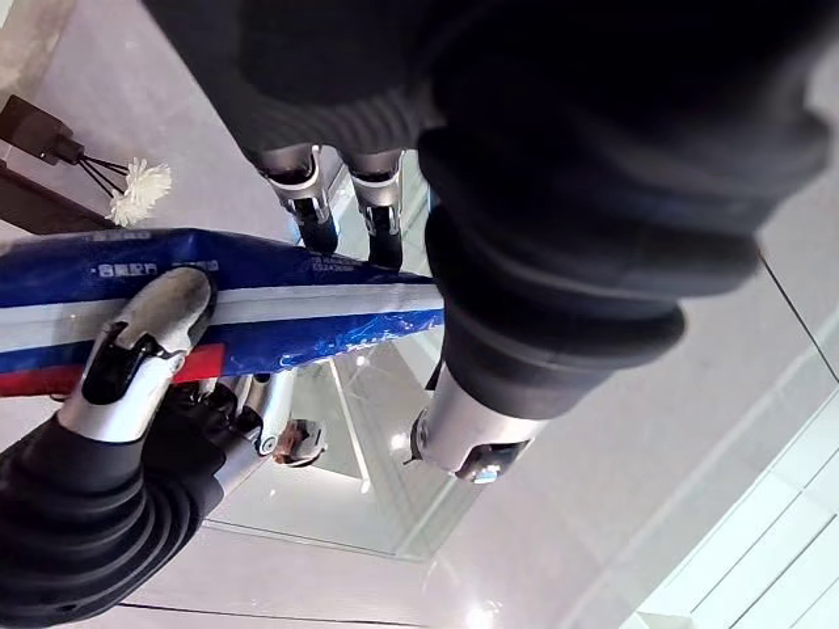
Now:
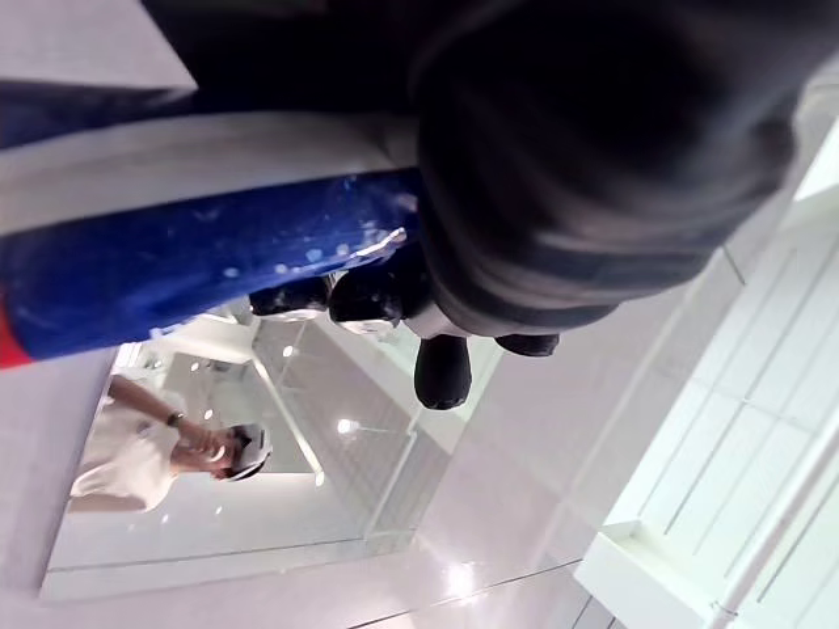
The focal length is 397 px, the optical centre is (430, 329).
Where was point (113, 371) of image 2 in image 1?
hidden
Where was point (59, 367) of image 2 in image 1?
hidden
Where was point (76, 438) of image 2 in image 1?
hidden
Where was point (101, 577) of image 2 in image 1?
hidden
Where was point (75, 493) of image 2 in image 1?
hidden
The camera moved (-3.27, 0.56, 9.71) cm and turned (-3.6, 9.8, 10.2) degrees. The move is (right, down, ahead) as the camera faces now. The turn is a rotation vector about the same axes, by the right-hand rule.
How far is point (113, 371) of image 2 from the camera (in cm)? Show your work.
Same point in image 1: hidden, so can't triangulate
Depth ~ 41.8 cm
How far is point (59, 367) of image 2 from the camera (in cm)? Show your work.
Same point in image 1: hidden, so can't triangulate
Depth ~ 39.2 cm
